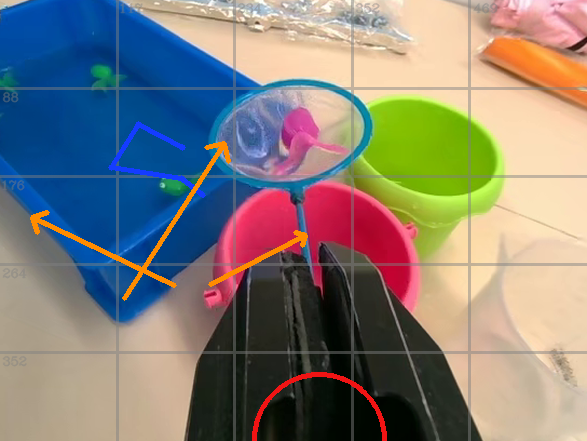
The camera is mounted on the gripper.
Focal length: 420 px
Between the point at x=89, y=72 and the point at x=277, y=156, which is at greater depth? The point at x=89, y=72
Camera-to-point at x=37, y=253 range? 0.305 m
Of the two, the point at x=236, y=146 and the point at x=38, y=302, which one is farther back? The point at x=38, y=302
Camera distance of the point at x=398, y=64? 0.536 m
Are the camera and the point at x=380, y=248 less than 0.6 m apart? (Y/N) Y
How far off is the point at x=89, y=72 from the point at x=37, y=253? 0.218 m
